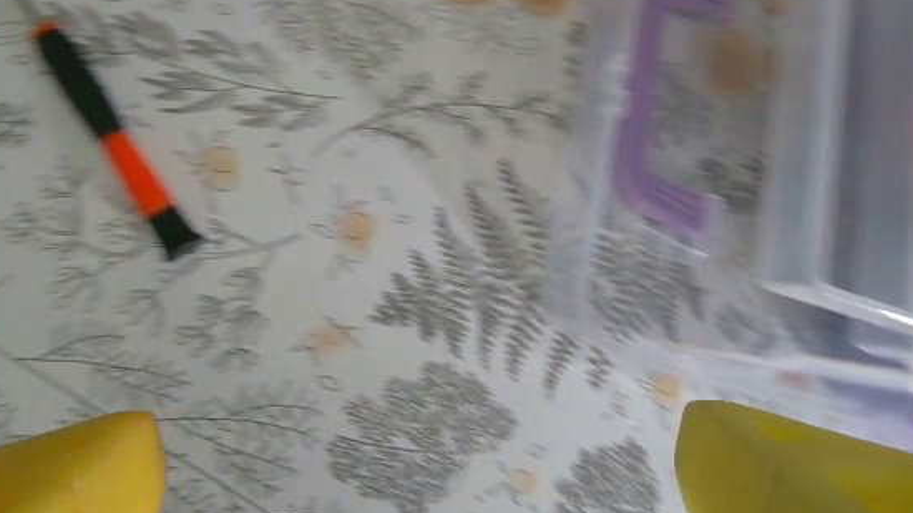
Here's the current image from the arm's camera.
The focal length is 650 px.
Out of the black-and-orange-handled screwdriver at column 65, row 60 and the purple carry handle at column 678, row 208, the TCP is closer to the black-and-orange-handled screwdriver.
